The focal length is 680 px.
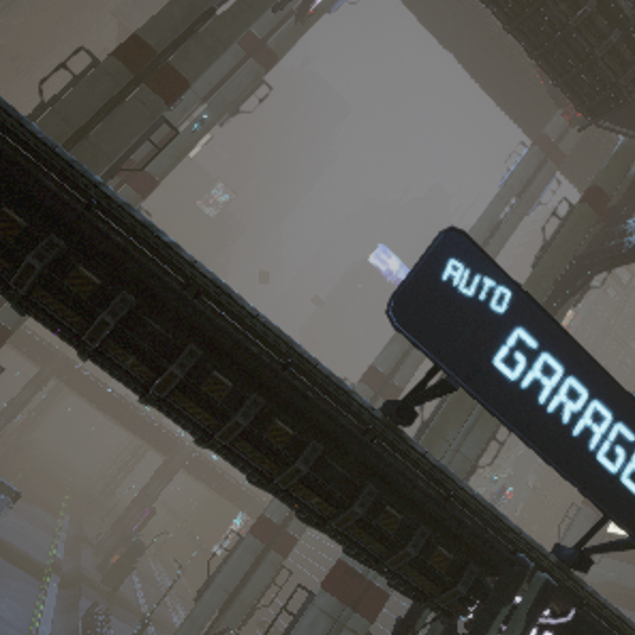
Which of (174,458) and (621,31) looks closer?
(621,31)

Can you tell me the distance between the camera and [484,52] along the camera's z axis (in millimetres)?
43867

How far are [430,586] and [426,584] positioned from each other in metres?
0.10

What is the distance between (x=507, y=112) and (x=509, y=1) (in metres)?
24.8

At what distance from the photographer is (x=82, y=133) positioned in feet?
71.2

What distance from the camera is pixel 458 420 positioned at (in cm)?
2406

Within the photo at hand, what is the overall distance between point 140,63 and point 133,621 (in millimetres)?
39559

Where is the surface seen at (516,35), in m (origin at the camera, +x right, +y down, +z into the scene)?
(7.22, -10.05, 24.12)

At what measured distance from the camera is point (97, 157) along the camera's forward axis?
71.8ft

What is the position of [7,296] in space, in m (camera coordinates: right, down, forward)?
(-4.85, -0.30, 11.86)

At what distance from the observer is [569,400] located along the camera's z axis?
11164 mm

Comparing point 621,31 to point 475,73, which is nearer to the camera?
point 621,31

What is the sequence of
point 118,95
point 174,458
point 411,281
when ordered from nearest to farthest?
1. point 411,281
2. point 118,95
3. point 174,458

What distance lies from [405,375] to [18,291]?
25.8 m

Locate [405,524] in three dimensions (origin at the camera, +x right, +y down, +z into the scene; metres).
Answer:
(1.70, 3.91, 12.56)

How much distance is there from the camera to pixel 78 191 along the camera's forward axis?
40.1ft

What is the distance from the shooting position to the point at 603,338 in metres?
72.0

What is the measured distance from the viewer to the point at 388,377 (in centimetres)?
3500

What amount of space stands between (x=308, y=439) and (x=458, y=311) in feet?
12.2

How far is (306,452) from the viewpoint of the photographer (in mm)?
12071

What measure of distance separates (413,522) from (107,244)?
732 cm

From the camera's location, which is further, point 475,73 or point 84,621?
point 475,73

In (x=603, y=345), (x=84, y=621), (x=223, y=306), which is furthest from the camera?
(x=603, y=345)
